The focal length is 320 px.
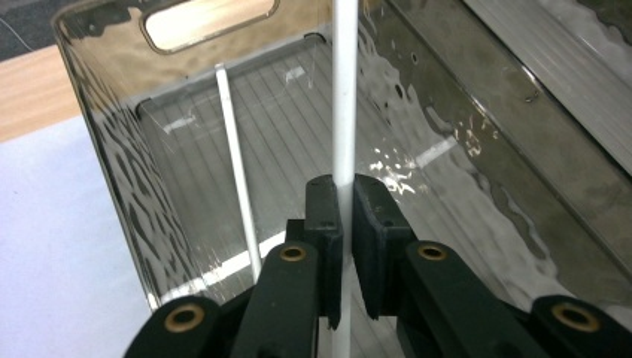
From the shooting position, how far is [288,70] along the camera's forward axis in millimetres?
238

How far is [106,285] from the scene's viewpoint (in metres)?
0.18

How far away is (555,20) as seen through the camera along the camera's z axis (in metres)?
0.27

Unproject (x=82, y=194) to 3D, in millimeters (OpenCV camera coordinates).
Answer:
(-145, 10, 200)

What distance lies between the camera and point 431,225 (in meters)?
0.20

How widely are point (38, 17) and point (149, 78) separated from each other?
1.32 m

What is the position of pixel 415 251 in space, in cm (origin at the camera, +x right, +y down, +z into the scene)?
(2.2, 1.6, 7.1)

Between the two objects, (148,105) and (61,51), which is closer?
(61,51)

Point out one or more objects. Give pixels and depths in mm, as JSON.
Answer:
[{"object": "white chopstick", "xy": [343, 90], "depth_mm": 88}]

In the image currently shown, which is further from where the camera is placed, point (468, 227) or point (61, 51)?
point (468, 227)

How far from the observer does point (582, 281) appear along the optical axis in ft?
0.44

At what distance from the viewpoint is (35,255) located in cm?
18.5

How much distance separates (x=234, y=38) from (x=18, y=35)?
1.32 metres

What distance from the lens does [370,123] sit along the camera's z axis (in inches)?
8.79

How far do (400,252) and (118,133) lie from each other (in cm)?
15.1

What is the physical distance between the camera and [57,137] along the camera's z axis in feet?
0.70

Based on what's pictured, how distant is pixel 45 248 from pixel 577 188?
0.939 feet
